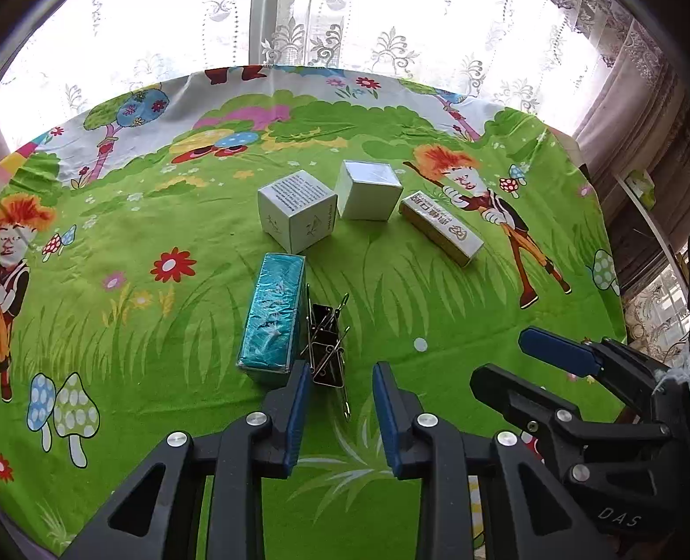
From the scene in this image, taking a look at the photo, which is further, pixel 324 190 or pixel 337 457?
pixel 324 190

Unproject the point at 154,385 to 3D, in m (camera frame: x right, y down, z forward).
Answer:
(-0.118, 0.063, 0.126)

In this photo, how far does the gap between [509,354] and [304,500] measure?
0.177 metres

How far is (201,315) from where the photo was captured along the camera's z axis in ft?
0.522

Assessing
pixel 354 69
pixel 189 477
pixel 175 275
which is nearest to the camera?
pixel 189 477

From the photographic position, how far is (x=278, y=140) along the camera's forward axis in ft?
0.962

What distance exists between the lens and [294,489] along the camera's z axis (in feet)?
0.366

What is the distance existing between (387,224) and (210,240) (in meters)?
0.149

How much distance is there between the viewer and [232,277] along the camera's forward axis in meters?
0.178

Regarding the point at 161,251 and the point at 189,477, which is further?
the point at 161,251

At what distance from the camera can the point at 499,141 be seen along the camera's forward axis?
13.53 inches

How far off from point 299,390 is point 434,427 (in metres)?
0.051

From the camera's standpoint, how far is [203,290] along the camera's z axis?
16.9 centimetres

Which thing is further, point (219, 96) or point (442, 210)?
point (219, 96)

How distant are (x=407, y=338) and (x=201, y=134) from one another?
1.186 ft

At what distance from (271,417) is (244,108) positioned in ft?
1.346

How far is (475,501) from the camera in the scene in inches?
4.46

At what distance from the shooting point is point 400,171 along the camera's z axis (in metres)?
0.284

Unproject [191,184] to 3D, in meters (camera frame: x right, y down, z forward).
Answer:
(-0.155, -0.099, 0.231)

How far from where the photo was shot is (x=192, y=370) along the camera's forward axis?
5.44 inches

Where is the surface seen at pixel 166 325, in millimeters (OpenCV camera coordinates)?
(-119, 28, 149)

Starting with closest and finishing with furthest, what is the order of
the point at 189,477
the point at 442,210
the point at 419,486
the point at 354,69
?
the point at 189,477 < the point at 419,486 < the point at 442,210 < the point at 354,69

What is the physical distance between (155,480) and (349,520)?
0.370ft
